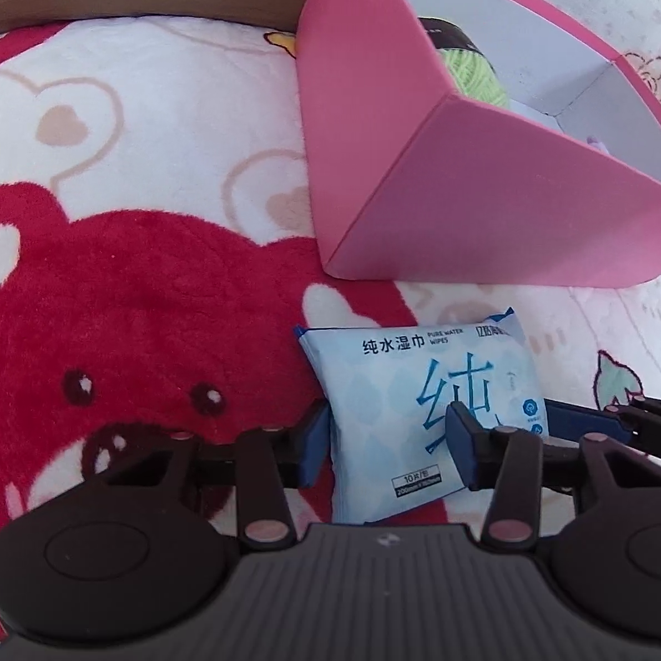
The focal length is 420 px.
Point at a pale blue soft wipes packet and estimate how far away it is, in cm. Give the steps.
Location: (389, 383)
Endpoints: (413, 327), (445, 495)
Size in the image = √((445 − 413)² + (495 − 327)²) = 171 px
Real size ≈ 6.6 cm
Depth = focal length × real size ÷ size in the image = 420 × 6.6 ÷ 171 = 16.2 cm
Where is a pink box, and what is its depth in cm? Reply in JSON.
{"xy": [432, 183], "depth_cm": 13.3}
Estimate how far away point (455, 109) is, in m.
0.101
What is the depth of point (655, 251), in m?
0.233
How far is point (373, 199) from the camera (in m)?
0.138
